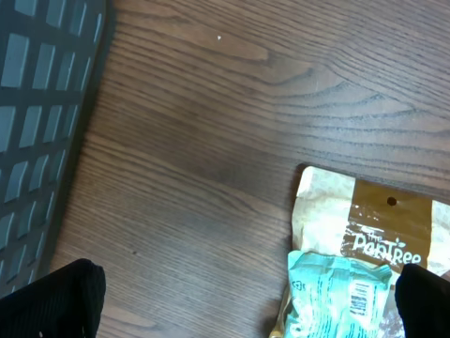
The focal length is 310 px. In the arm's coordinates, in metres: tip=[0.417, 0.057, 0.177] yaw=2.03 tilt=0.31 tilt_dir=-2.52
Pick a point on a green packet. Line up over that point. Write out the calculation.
Green packet: at (339, 287)
Where the gripper would land: (255, 176)
Error right in the image ≈ 0.067 m
Error up in the image ≈ -0.078 m
Image right, in the arm's axes = (cos(yaw), sin(yaw)) = (cos(2.03), sin(2.03)) = (-0.443, 0.896)
Image up, in the arm's axes = (-sin(yaw), cos(yaw)) = (-0.896, -0.443)
Move = error right × image right + error up × image up = 0.067 × (-0.443, 0.896) + (-0.078) × (-0.896, -0.443) = (0.040, 0.095) m
Target = tip + move = (0.417, 0.057) + (0.040, 0.095) = (0.457, 0.152) m
Distance to move = √(0.040² + 0.095²) = 0.103 m
Lined up already (within 0.02 m)? 0.103 ≥ 0.02, so no
